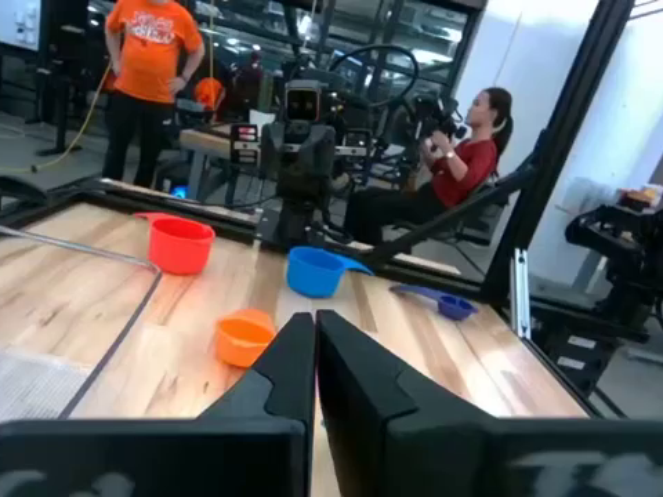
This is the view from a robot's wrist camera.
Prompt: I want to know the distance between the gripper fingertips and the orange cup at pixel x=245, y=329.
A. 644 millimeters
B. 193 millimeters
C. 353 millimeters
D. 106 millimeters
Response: C

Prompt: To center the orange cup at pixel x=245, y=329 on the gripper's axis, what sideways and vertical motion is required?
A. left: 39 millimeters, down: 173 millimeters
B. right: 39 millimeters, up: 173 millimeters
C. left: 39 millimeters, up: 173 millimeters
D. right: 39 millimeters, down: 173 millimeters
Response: A

